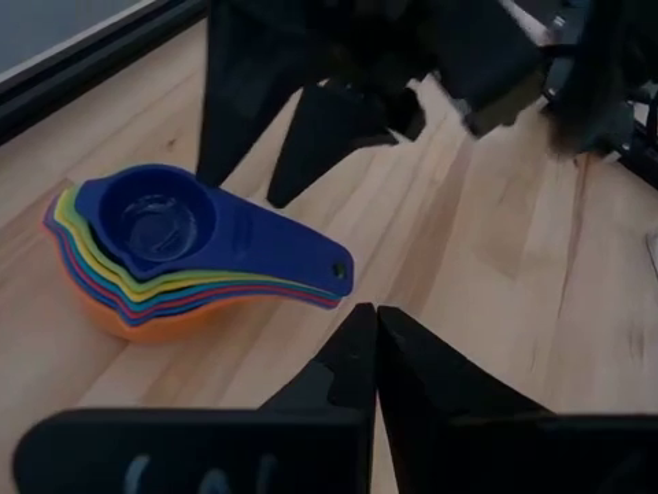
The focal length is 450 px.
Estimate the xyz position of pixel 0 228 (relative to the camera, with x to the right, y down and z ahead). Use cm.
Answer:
(-17.8, -1.0, 24.3)

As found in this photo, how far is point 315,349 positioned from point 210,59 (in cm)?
17.4

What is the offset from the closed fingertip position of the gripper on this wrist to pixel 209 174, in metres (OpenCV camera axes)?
(-0.065, -0.051, 0.083)

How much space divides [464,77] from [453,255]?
201 mm

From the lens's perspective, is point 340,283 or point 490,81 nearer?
point 490,81

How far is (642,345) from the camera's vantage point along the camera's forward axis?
1.269 feet

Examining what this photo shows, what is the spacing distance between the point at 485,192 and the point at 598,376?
0.180 metres

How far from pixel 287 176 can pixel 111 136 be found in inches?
5.19

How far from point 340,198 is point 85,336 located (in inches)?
7.58

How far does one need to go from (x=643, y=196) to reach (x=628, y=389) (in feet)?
0.866

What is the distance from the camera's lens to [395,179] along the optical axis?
372 millimetres

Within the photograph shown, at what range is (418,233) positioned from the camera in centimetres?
35.2

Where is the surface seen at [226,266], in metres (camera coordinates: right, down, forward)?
(-0.046, 0.009, 0.201)

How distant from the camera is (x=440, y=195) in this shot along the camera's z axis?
38.2 centimetres

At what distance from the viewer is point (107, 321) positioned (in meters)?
0.211

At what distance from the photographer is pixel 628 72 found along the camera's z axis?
0.459 m

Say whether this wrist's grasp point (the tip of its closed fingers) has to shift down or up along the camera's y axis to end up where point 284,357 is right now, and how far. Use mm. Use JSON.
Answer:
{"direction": "down", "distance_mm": 46}

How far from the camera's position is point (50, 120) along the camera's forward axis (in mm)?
284

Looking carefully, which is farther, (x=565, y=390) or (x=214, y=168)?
(x=565, y=390)

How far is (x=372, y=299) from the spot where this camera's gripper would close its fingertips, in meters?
0.200

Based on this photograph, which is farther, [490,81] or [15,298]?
[15,298]

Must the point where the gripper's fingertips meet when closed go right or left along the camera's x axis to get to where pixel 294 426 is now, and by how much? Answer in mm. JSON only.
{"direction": "left", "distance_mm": 16}

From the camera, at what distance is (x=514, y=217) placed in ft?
1.327

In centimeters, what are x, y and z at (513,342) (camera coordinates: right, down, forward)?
(14.2, 7.3, 33.5)

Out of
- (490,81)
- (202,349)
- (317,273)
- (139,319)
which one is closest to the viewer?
(490,81)

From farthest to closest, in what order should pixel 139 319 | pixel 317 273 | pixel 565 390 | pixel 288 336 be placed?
1. pixel 565 390
2. pixel 288 336
3. pixel 317 273
4. pixel 139 319

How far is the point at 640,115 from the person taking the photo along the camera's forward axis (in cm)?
55.0
